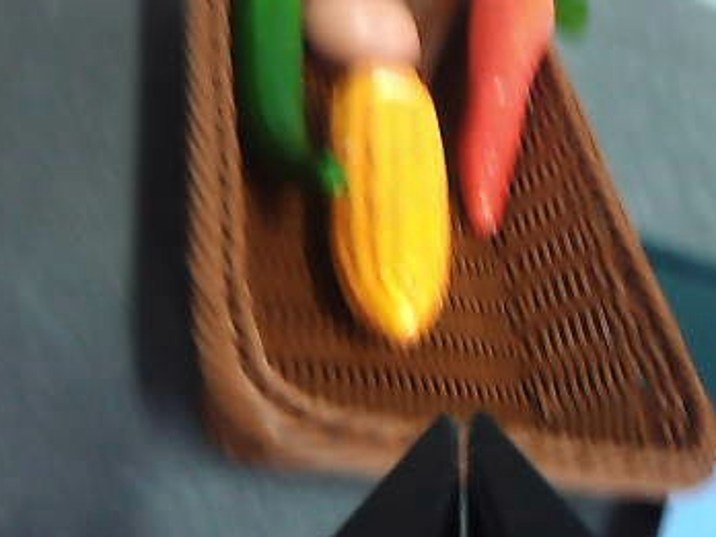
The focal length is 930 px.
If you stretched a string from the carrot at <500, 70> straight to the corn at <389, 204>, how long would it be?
0.136 metres
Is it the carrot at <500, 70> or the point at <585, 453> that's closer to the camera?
the point at <585, 453>
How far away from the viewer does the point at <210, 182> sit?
0.282 metres
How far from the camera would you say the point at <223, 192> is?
0.284 metres
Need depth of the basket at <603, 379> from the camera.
0.362 metres
